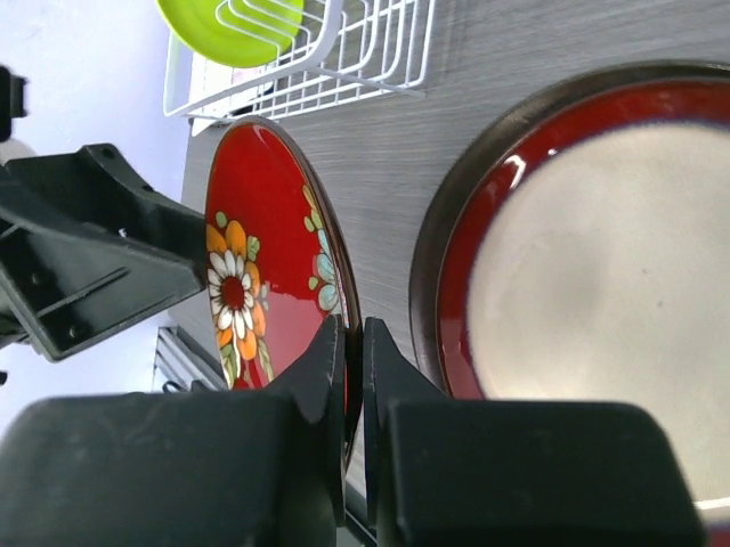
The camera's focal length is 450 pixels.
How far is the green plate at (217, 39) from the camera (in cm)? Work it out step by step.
True span ≈ 12.0 cm
Edges: (176, 33), (295, 33)
Apparent span = 295 − 176 = 119 px
Depth = focal length × true span / apparent span = 450 × 12.0 / 119 = 45.4 cm
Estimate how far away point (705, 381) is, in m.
0.196
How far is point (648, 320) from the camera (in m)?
0.210
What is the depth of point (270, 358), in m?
0.216
